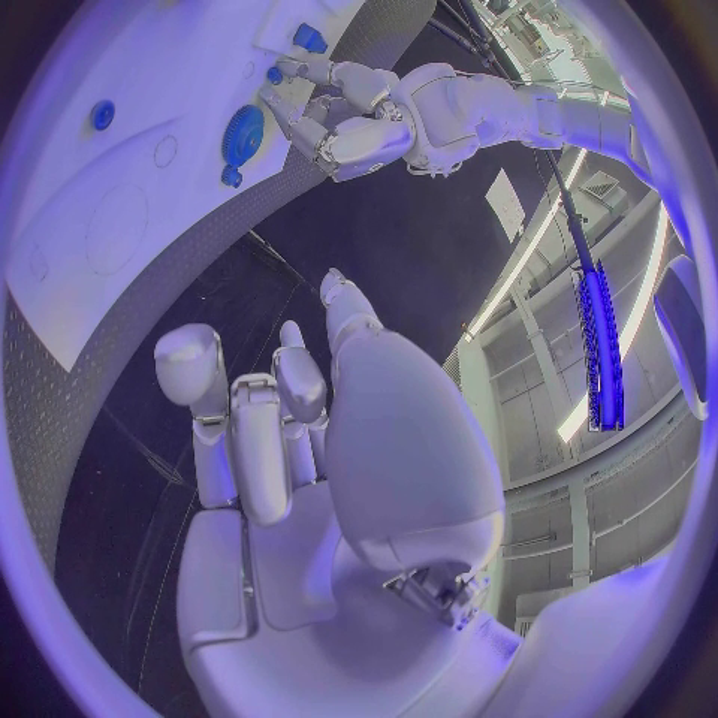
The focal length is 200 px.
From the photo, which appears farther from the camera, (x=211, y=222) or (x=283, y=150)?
(x=283, y=150)

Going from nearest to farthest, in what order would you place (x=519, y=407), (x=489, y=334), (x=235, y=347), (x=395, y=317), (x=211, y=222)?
(x=211, y=222) < (x=235, y=347) < (x=395, y=317) < (x=519, y=407) < (x=489, y=334)

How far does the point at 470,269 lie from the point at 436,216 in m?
0.34

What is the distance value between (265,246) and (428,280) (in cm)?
88.7

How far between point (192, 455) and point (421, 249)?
4.121ft

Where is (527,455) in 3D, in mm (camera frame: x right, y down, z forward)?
(2257, 1006, 1909)

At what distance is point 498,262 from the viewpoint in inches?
39.80

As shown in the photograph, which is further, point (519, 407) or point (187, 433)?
point (519, 407)

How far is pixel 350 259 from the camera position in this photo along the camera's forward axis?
101.2 cm

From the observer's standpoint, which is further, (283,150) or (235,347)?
(235,347)

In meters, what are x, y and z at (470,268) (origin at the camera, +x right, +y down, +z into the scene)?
(0.702, -0.428, 1.037)

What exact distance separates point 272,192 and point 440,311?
1072mm

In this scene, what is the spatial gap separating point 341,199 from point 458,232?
648mm

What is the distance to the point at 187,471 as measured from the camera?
505 mm

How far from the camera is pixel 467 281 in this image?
1.07m

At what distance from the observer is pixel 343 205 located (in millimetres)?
891

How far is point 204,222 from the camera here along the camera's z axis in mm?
201

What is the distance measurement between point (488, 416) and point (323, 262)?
2.47m

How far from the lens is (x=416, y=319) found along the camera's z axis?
46.06 inches

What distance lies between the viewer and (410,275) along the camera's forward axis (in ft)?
3.47

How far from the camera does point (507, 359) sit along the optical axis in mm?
2542

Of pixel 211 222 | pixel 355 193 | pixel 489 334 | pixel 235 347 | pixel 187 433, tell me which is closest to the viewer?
pixel 211 222

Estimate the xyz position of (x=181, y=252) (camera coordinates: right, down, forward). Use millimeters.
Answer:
(-214, -107, 186)
